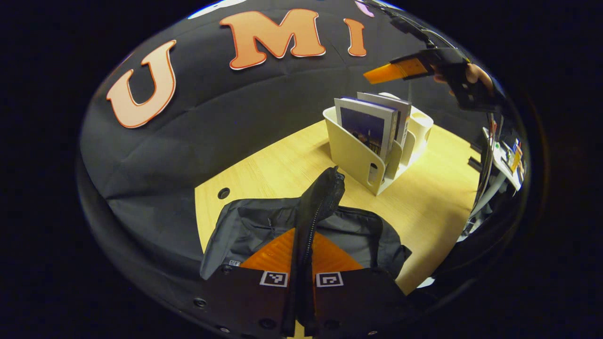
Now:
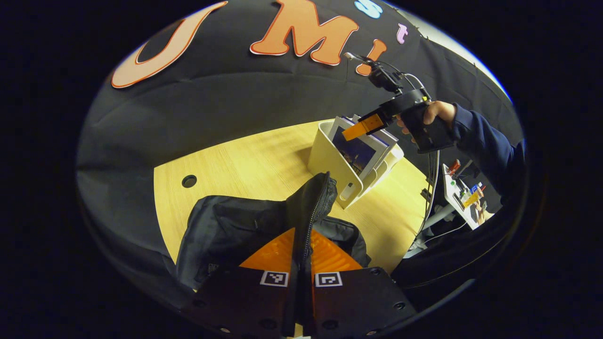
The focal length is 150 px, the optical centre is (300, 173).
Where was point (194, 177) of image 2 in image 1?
[227, 189]
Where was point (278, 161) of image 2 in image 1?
[302, 160]
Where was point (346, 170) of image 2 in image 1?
[363, 151]
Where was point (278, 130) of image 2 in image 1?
[301, 131]
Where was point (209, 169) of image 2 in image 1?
[240, 179]
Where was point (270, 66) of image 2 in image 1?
[260, 75]
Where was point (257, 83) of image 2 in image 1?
[257, 93]
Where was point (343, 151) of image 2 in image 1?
[355, 132]
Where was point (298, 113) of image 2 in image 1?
[314, 110]
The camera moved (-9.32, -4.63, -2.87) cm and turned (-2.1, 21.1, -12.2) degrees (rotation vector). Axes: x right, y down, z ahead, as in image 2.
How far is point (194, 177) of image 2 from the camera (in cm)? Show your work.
Match in image 1: (227, 189)
Lens distortion: too large to triangulate
Estimated depth ≈ 42.5 cm
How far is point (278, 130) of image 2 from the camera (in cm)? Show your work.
Match in image 1: (301, 131)
Lens distortion: too large to triangulate
Estimated depth ≈ 69.5 cm
